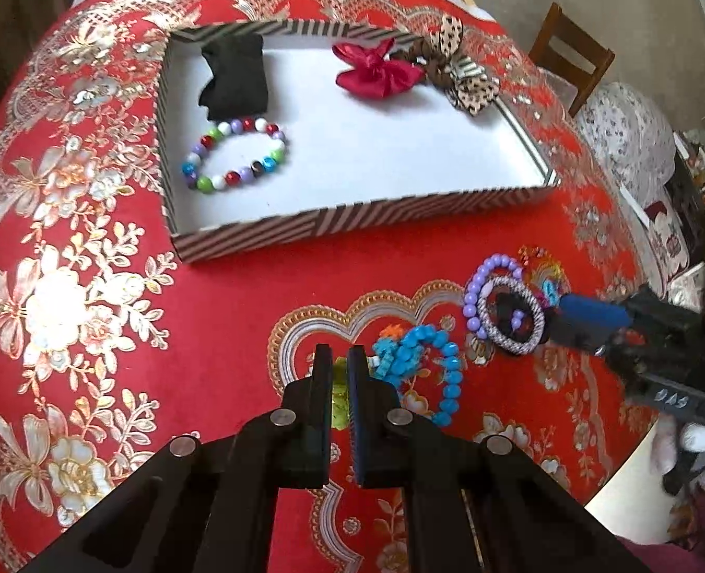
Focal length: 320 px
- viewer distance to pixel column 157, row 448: 13 centimetres
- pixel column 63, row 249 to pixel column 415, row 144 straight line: 28 centimetres
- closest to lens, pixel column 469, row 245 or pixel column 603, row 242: pixel column 469, row 245
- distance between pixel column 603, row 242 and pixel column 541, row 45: 80 centimetres
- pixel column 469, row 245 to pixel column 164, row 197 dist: 21 centimetres
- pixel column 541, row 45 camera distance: 65 centimetres
